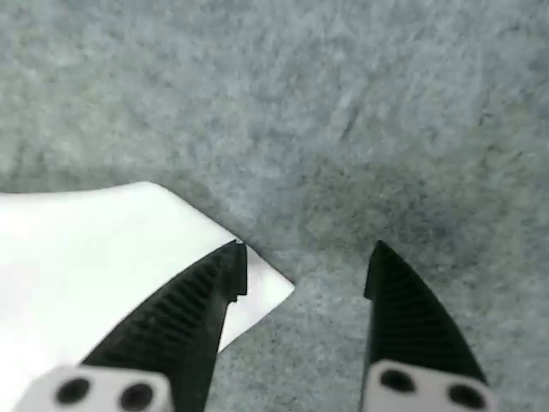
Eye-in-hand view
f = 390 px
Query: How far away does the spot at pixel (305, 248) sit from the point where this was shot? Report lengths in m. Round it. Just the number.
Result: 0.13
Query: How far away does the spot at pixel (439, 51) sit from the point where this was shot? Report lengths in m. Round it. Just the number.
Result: 0.10
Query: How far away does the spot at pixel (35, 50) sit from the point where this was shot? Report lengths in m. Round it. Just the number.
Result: 0.11
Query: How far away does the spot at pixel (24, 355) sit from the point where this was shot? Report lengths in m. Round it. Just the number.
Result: 0.15
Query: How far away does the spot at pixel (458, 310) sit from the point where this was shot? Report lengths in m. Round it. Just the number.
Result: 0.13
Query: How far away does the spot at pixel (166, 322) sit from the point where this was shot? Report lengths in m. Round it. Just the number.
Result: 0.09
